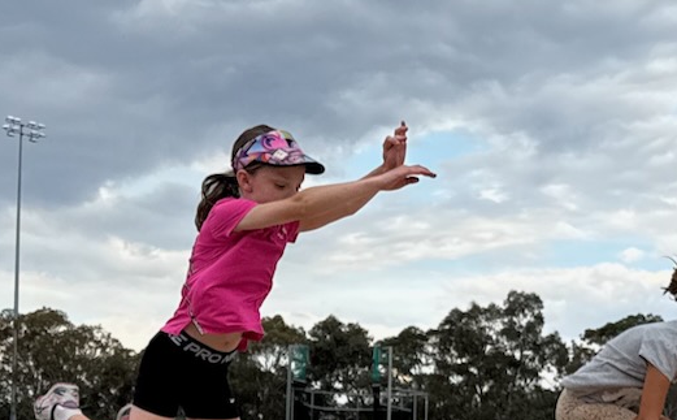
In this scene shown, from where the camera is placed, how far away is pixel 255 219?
407cm

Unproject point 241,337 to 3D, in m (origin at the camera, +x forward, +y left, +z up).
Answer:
(4.43, 0.34, -0.44)

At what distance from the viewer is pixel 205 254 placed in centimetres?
440

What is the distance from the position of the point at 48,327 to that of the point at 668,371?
55.2 meters

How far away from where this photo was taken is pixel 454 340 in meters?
65.3

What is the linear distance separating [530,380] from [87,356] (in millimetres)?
21999

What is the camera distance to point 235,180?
4.72 m

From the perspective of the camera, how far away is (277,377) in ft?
211

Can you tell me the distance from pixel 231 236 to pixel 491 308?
62252 millimetres

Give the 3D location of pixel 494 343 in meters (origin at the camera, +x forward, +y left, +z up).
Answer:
(64.96, -7.76, -6.72)

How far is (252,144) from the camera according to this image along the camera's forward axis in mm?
4553

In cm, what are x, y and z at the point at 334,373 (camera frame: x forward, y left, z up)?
(6378, 20, -814)

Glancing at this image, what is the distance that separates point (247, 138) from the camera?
15.2 ft

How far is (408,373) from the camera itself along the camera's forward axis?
65.3 m

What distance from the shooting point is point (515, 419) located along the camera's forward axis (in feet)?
205
